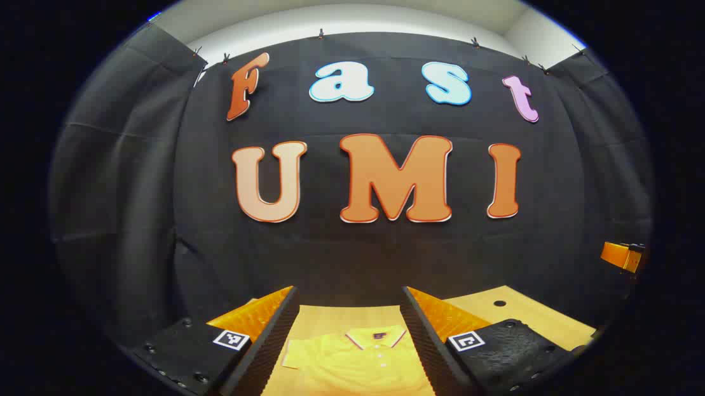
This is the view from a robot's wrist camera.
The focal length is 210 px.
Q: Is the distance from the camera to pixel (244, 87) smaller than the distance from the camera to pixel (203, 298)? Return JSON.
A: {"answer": false}
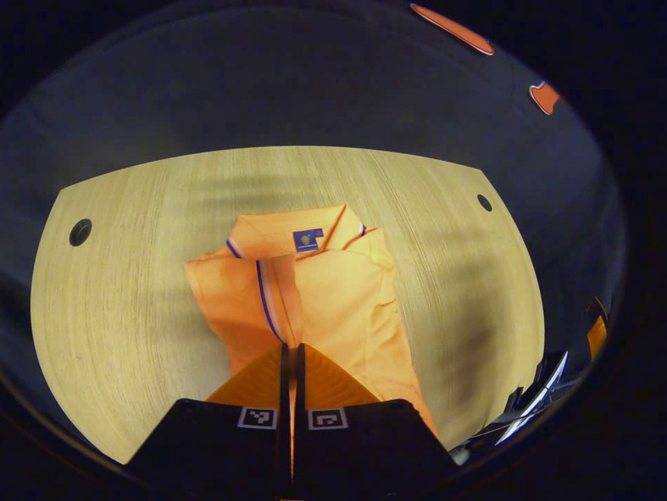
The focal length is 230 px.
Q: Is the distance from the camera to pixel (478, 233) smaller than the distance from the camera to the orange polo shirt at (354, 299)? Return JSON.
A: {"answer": false}
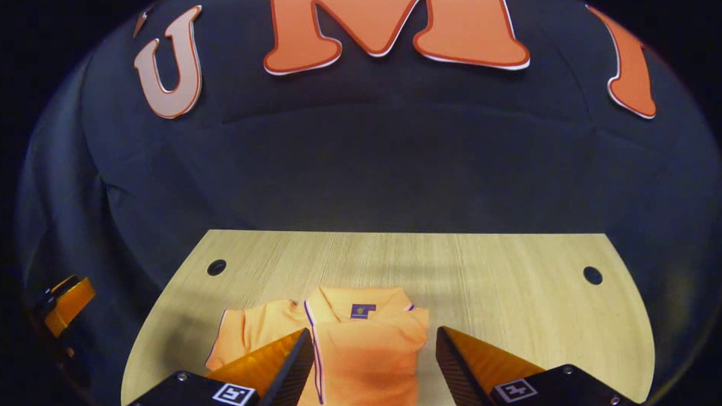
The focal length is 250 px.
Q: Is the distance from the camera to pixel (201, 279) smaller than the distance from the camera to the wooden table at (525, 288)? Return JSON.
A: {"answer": false}
